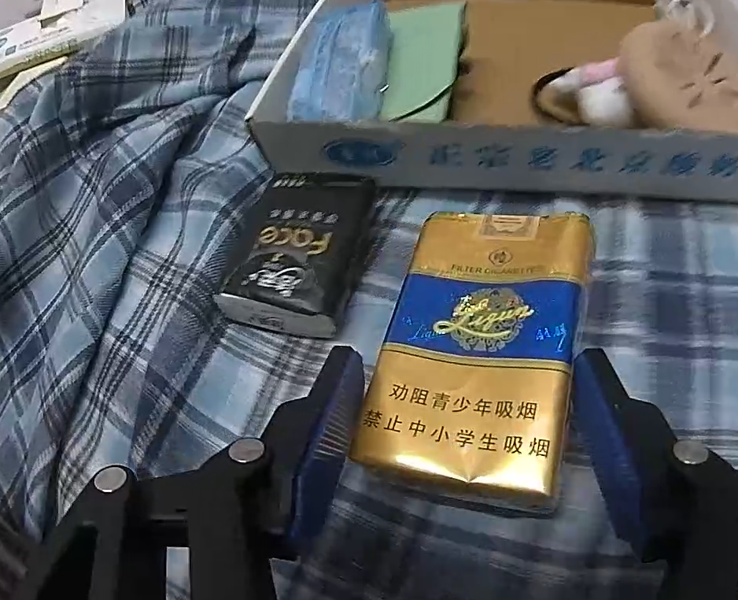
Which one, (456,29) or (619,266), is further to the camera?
(456,29)

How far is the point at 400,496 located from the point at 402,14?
0.220 meters

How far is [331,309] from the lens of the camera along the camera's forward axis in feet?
0.535

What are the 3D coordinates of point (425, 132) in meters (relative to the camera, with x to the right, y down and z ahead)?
(0.019, -0.060, 0.167)

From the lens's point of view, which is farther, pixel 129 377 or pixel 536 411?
pixel 129 377

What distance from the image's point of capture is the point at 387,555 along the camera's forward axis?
0.434 ft

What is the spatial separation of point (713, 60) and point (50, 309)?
36.2 cm

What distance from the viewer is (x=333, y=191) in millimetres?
186

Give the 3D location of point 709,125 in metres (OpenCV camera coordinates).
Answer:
(0.133, -0.067, 0.147)

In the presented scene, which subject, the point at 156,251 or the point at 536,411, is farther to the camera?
the point at 156,251

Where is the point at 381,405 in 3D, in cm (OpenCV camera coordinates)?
(0.3, 2.7, 12.0)

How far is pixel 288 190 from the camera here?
19.1 cm

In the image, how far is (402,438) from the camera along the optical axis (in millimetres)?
113

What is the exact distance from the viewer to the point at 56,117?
0.246m

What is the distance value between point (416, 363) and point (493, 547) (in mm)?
61

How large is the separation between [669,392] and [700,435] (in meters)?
0.018

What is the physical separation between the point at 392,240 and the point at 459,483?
0.364 ft

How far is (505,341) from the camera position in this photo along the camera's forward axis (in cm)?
11.8

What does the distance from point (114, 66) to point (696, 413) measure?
1.141 ft

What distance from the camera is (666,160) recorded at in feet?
0.488

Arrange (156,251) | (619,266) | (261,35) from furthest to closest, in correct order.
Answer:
(261,35) > (156,251) > (619,266)

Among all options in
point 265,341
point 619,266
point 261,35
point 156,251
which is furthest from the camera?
point 261,35

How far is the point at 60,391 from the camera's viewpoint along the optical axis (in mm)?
182
